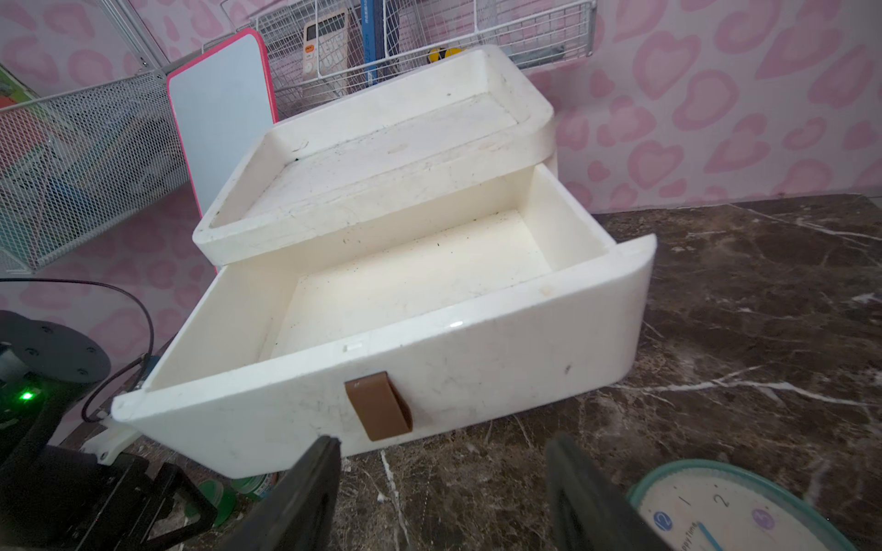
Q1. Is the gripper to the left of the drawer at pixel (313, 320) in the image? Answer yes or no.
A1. no

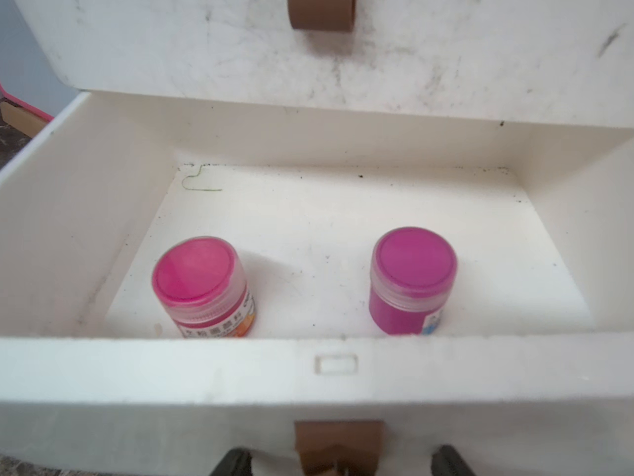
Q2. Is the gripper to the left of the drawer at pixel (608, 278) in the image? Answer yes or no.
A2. yes

